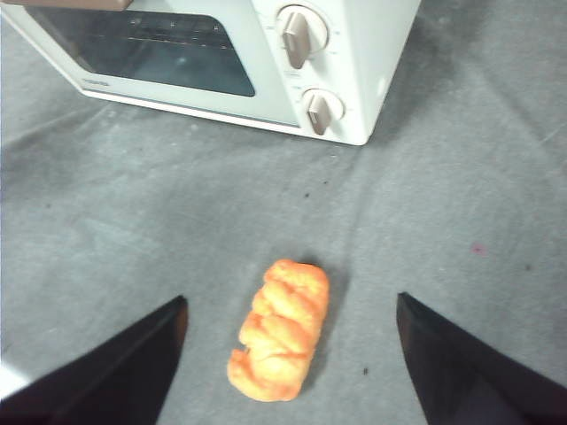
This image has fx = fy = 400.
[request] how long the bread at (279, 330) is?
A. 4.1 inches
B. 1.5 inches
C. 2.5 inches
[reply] A. 4.1 inches
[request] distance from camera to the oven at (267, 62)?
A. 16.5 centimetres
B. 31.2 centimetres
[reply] B. 31.2 centimetres
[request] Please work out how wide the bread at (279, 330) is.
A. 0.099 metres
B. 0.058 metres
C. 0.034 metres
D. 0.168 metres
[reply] B. 0.058 metres
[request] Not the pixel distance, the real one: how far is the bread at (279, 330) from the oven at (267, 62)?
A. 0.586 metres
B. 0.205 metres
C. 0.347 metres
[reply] B. 0.205 metres
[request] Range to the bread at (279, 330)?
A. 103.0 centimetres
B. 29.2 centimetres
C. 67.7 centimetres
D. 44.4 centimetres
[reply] B. 29.2 centimetres
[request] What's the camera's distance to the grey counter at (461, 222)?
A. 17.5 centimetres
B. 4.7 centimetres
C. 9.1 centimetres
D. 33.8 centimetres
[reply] D. 33.8 centimetres
